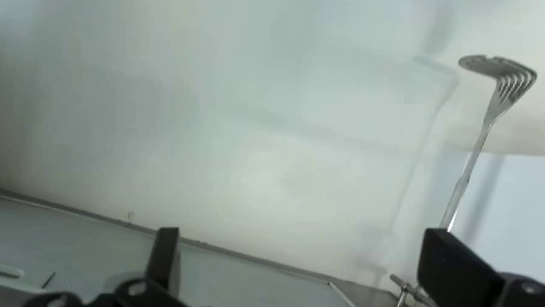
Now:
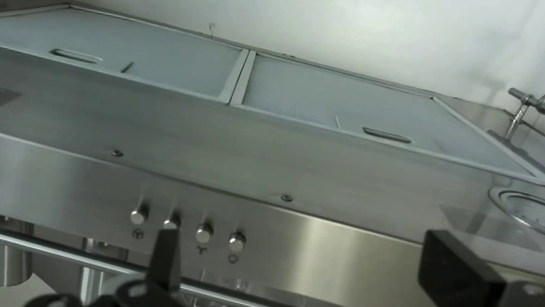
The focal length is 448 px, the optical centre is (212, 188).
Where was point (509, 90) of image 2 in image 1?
[390, 276]
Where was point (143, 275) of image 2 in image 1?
on the gripper
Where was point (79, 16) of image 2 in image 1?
[0, 207]
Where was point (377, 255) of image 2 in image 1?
out of view
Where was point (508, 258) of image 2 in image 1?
out of view
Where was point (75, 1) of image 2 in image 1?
out of view
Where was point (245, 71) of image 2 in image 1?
hidden
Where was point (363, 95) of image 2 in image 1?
[269, 288]
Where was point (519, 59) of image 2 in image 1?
[393, 248]
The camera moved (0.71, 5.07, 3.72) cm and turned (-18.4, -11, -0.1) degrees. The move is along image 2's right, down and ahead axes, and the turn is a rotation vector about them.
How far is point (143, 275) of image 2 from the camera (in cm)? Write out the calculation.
Match in image 1: it moves with the camera, so can't triangulate
Estimated depth ≈ 12.0 cm
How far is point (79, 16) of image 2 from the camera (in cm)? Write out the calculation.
Match in image 1: (0, 207)
Lens distortion: small
Corrected for the turn = (0, 207) rotated by (18.4, 11, 0.1) degrees = (92, 63)
Parallax in y = 63 - 16 = 47 px
Pixels from centre = 63 - 188 = -125 px
Depth = (focal length * move down - pixels from centre * move ahead) / parallax = (448 * 5.07 - (-125) * 3.72) / 47 = (2271.36 - (-465)) / 47 = 2736.36 / 47 = 58.2 cm
